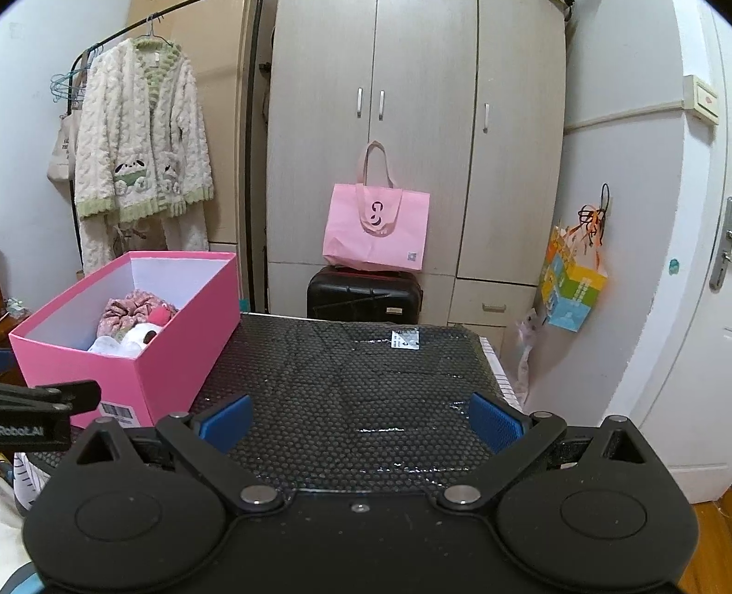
If you measured straight from the black suitcase at (365, 296) to the pink tote bag at (376, 229) with a ruler, what would you get?
21.3cm
If you measured straight from the wardrobe at (411, 136) to the spot at pixel (207, 116) with a ruler, what would you get?
80.1cm
If you measured straight from the spot at pixel (544, 161) to the white label at (405, 340) with a ruler, what would you get?
97.3cm
If you measured straight from the spot at pixel (605, 395) to the spot at pixel (395, 330) with a ruler, what would you get?
61.4cm
If you measured straight from the spot at pixel (148, 80) to the spot at pixel (390, 29) with a ruler, what would you get?
81.9cm
